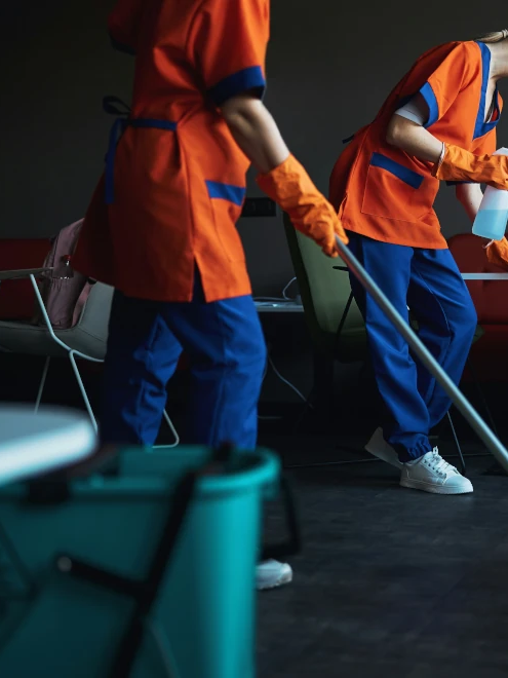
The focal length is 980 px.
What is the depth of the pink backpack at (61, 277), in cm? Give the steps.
Opposite edges: (59, 232), (71, 327)
Physical size across the view ≈ 30.9 cm
Size in pixels = √((71 - 59)² + (327 - 232)²) = 96 px
Depth = focal length × physical size / size in pixels = 980 × 30.9 / 96 = 315.4 cm
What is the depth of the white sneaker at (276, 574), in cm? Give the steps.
Opposite edges: (255, 575), (293, 575)
Physical size across the view ≈ 6.7 cm
Size in pixels = 293 - 255 = 38 px
Depth = focal length × physical size / size in pixels = 980 × 6.7 / 38 = 172.8 cm
